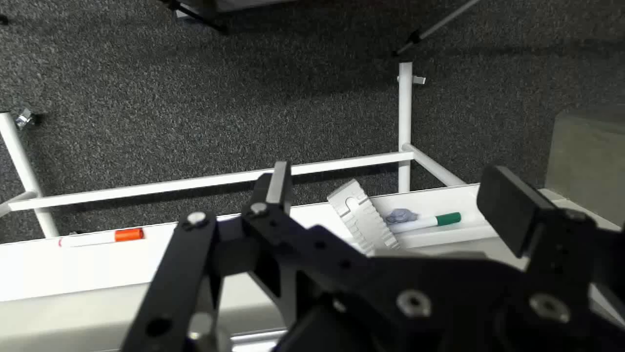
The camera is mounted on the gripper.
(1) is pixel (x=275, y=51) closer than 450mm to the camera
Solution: No
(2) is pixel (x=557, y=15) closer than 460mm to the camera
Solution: No
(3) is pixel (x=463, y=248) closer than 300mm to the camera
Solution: No
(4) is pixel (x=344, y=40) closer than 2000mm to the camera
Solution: Yes
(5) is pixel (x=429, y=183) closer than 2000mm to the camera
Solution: Yes
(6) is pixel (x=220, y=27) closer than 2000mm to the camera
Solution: Yes
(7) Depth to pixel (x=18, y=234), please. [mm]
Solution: 1278mm
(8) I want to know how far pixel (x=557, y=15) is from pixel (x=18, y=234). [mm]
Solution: 2105mm
